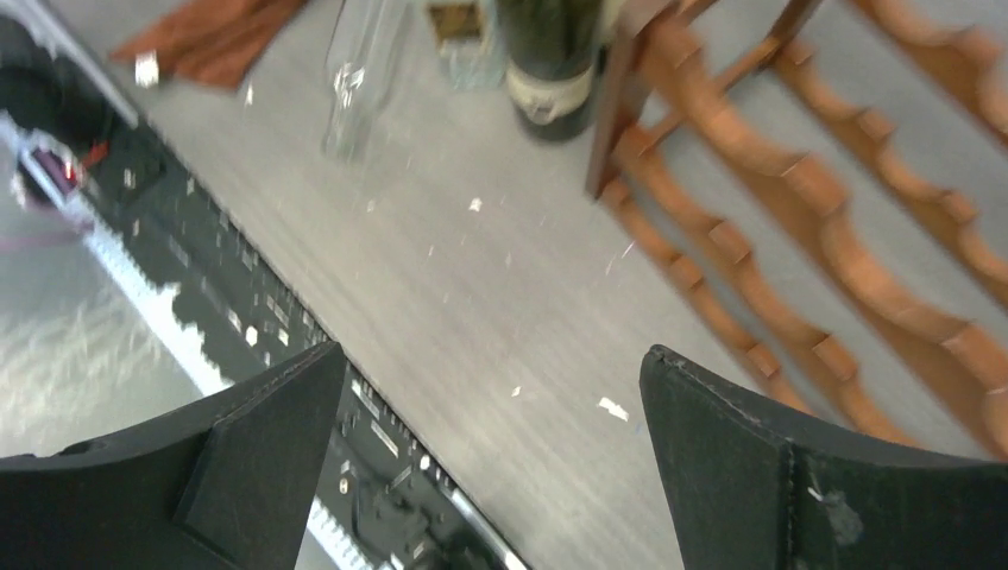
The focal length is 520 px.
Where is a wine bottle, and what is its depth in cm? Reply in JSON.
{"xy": [547, 26], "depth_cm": 33.3}
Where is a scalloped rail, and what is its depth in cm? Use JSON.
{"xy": [950, 353], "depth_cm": 21.3}
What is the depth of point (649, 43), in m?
0.242
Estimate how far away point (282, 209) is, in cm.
53.1
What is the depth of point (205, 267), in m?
0.529
